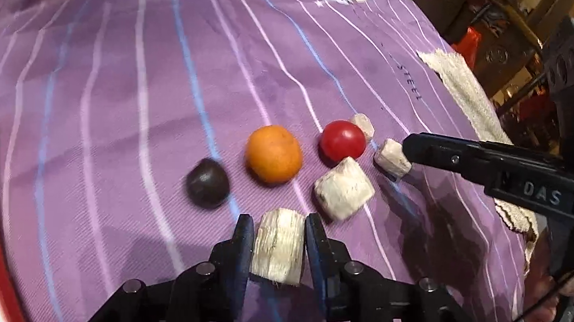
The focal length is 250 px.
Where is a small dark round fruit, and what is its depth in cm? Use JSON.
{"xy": [208, 181], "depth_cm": 12.9}
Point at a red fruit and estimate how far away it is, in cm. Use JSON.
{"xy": [341, 138], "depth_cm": 15.8}
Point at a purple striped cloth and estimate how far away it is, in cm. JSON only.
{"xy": [115, 72], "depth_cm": 16.1}
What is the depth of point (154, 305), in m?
0.061
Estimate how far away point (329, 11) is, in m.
0.291
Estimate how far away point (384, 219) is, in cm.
16.6
